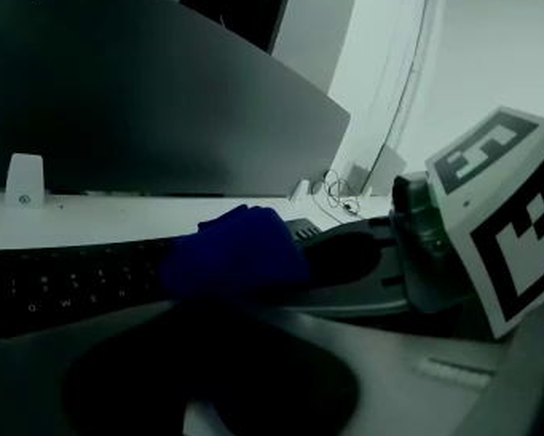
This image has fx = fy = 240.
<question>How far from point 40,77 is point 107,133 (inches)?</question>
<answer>3.7 inches</answer>
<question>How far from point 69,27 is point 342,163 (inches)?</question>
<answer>38.6 inches</answer>
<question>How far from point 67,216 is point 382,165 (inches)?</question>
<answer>45.1 inches</answer>
